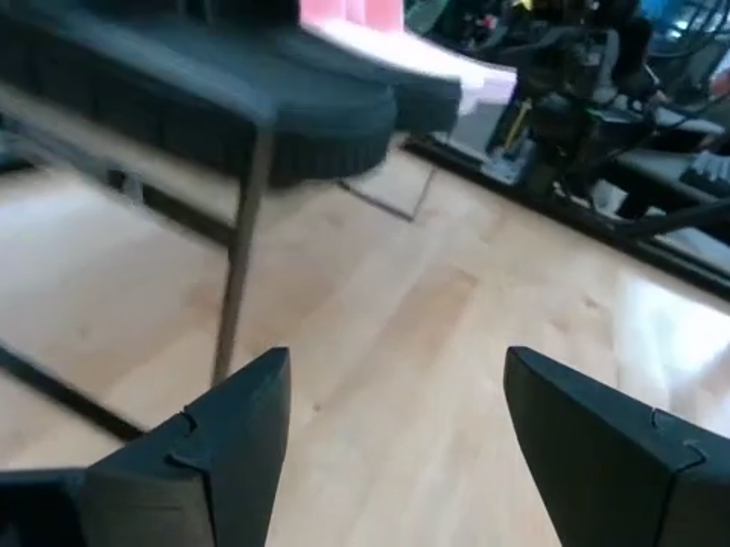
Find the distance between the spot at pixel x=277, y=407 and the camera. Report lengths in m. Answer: 0.089
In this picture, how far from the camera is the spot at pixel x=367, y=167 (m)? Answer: 0.161
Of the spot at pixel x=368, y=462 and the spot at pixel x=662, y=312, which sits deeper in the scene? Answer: spot at pixel x=662, y=312
